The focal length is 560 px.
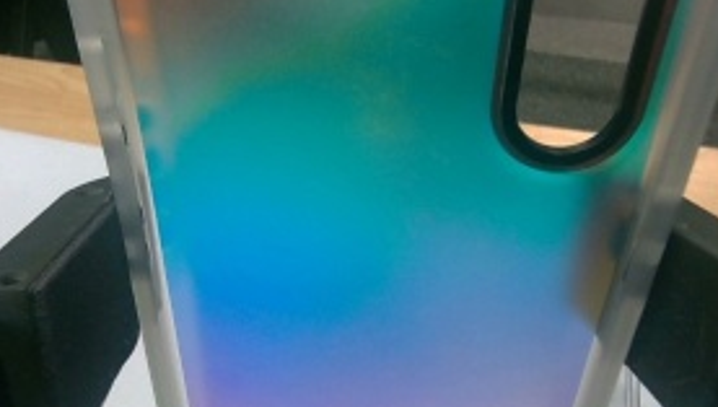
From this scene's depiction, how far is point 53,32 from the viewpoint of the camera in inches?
55.22

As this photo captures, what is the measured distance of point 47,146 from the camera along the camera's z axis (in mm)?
392

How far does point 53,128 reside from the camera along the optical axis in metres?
0.431

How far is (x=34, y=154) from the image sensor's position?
1.275ft

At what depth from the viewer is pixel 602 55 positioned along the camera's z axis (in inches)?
54.42

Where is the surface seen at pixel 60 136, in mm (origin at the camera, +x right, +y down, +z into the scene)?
(-232, -52, 423)

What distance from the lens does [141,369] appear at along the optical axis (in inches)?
10.60

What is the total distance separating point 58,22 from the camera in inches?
55.18

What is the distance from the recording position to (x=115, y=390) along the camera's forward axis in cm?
26.4
